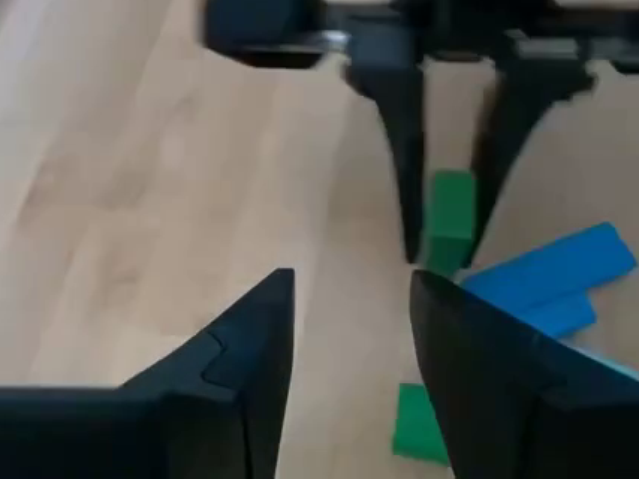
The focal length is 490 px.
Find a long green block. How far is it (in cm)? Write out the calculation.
Location: (451, 208)
Edge pixels: (425, 223), (475, 223)
Span in the image = 475 - 425 = 50 px
Actual span ~ 1.7 cm
Depth = focal length * actual span / span in the image = 490 * 1.7 / 50 = 16.7 cm
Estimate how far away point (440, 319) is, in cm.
8.7
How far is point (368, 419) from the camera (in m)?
0.223
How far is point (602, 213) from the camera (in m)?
0.242
